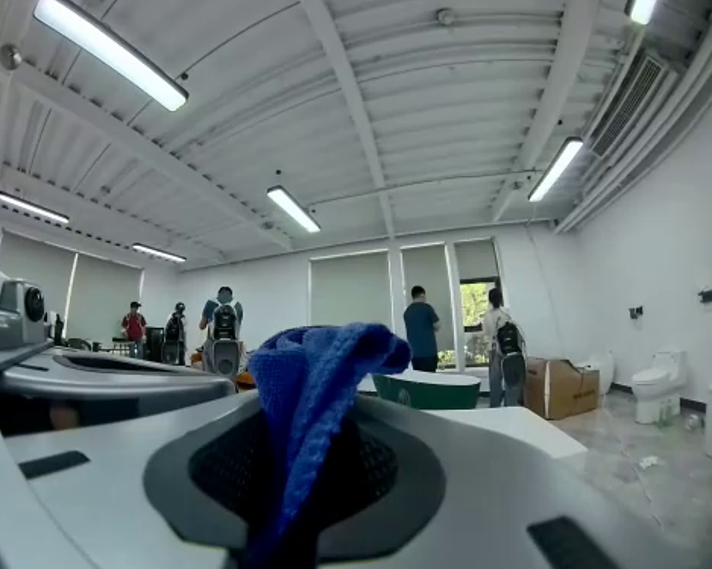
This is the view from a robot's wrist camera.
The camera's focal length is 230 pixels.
I need the actual distance from the surface at (445, 238) to the surface at (163, 210), not the on-screen one. Answer in m. Leave out the unit.
Answer:
4.68
Tell me the distance from the viewpoint to the surface at (163, 210). Answer in m. Leave out the unit.
Answer:
2.62
Tell me the distance from the viewpoint to the surface at (308, 427). Answer in m. Leave out the unit.
Answer:
0.07
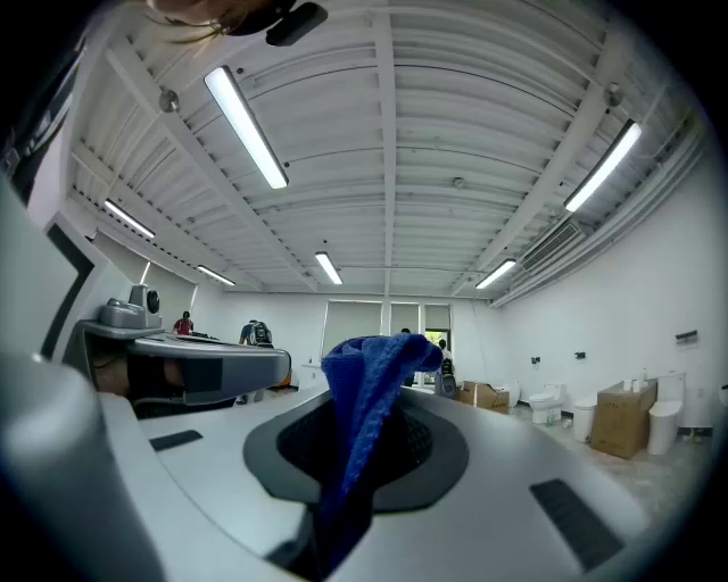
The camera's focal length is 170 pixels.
I need the actual distance from the surface at (342, 241) to the surface at (411, 157), not the on-screen one. Answer in m. Leave out the unit.
Answer:
1.67
Tell me the distance from the viewpoint to the surface at (411, 157). Answer in m. Leave out the unit.
Answer:
1.39
Tell me the distance from the viewpoint to the surface at (218, 292). Answer in m. Leave out the unit.
Answer:
4.69
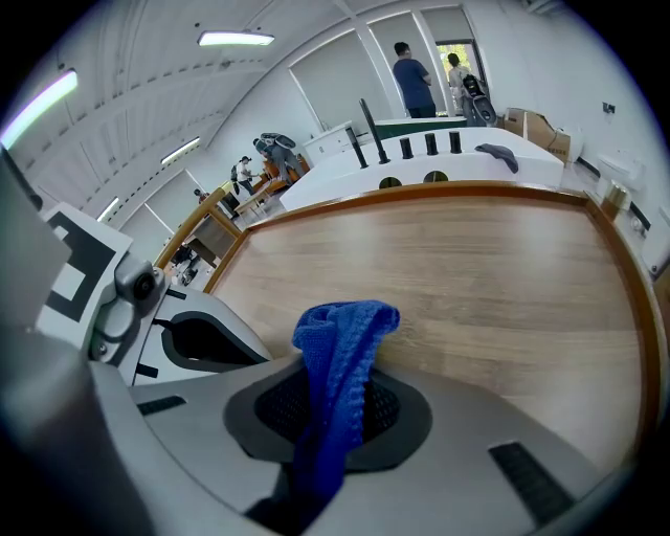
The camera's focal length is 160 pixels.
I need the actual distance from the surface at (187, 269) to the surface at (374, 181), not the on-screen one. Answer in m. Leave out the unit.
Answer:
4.49
Tell me the distance from the viewpoint to the surface at (267, 283). Answer in m. Leave out the unit.
Answer:
0.22
Tell me the distance from the viewpoint to the surface at (248, 341). Answer in m. Leave out the unit.
Answer:
0.12
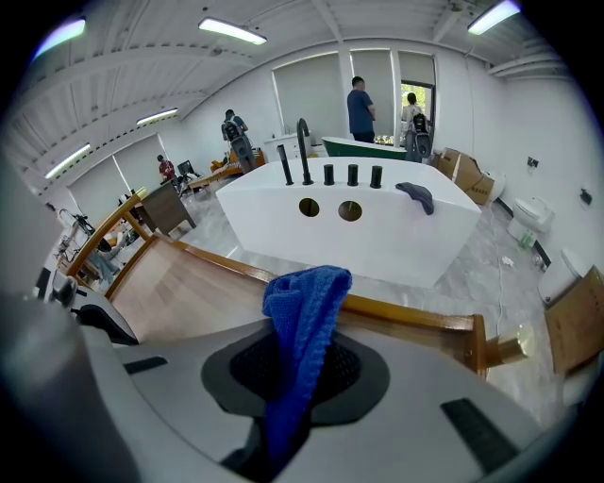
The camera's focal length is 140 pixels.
I need the actual distance from the surface at (199, 183) to the surface at (304, 208), not the on-screen one. Answer in m. Leave out the unit.
Answer:
3.13
Tell me the distance from the viewpoint to the surface at (394, 314). Answer in m. Leave out the unit.
Answer:
0.09
Tell me the distance from the viewpoint to the surface at (338, 215). Answer in m. Leave out the unit.
Answer:
0.67
